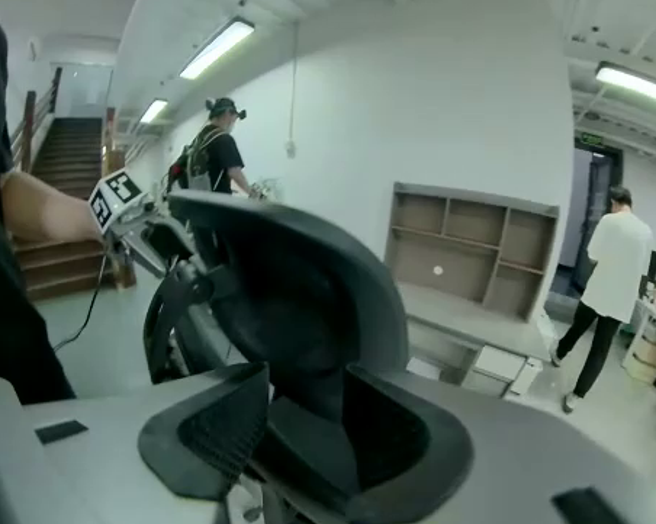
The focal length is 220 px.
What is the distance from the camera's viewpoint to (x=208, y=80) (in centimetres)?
245.6

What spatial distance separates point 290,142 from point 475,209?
156.3cm

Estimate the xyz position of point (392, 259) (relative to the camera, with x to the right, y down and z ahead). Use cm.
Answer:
(43.5, -1.9, 146.4)

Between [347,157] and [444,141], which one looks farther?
[347,157]

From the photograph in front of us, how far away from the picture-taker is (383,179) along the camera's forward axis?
1441mm

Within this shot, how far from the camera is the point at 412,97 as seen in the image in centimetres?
119.7

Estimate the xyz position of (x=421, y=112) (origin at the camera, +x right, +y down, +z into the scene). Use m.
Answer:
(0.612, -0.937, 1.195)

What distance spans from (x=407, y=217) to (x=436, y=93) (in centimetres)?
81.4

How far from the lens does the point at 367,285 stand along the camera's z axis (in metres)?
0.147

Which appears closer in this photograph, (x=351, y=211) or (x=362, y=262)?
(x=362, y=262)

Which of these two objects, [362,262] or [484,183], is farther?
[484,183]

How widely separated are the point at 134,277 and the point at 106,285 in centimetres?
37.9

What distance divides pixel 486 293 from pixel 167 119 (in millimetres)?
5779

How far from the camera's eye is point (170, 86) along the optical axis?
2.417 meters

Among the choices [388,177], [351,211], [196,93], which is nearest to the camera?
[388,177]

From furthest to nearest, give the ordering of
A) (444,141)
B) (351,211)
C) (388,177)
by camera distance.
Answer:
(351,211) → (388,177) → (444,141)

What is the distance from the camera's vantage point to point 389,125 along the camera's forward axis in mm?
1330

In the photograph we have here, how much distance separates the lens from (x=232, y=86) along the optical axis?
2.151m

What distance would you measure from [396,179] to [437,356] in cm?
117.0

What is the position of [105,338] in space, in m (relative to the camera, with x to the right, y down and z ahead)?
(-1.496, 0.538, 1.007)

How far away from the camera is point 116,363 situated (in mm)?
874

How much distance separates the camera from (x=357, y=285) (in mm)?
147

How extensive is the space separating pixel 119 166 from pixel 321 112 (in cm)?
190.4
